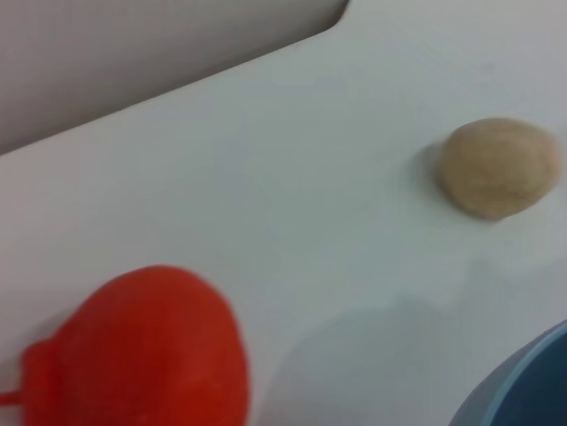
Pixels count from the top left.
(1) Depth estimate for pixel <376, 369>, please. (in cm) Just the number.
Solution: 30.2
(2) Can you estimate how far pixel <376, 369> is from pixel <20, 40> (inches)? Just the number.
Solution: 8.8
